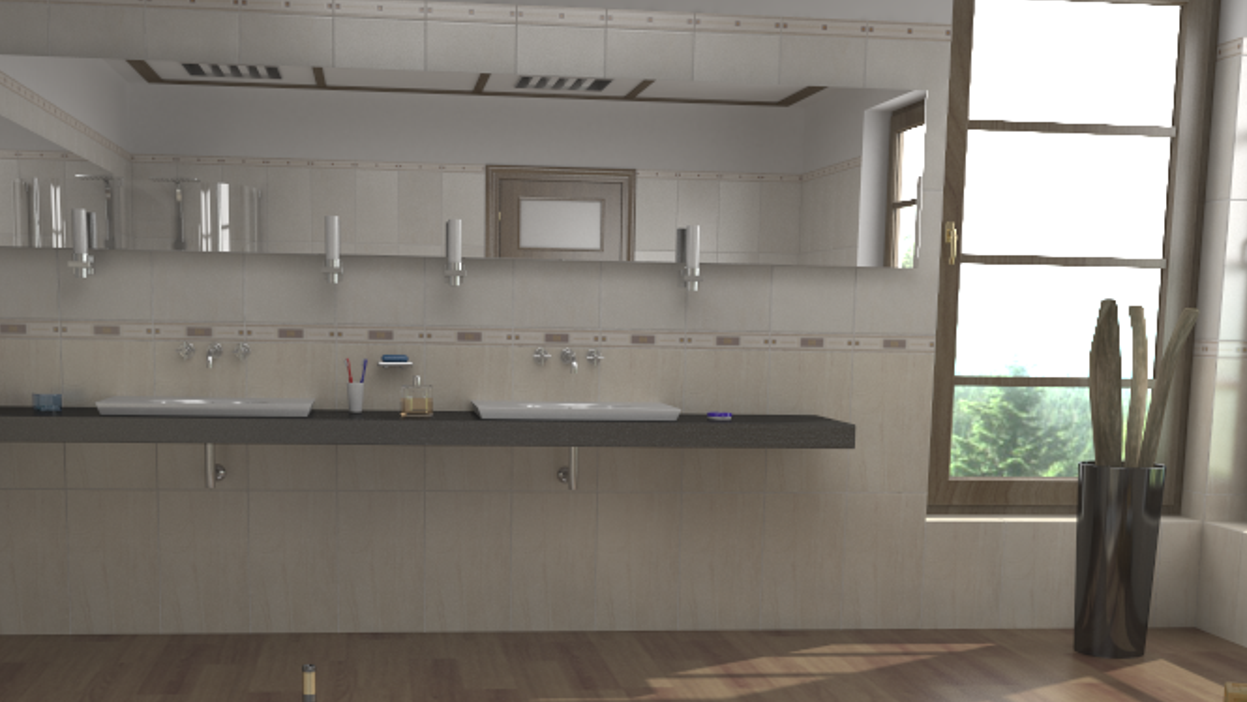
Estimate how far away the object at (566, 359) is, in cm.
568.9
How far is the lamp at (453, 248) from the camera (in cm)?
553.3
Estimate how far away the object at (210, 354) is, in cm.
552.8
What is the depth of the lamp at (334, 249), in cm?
547.9
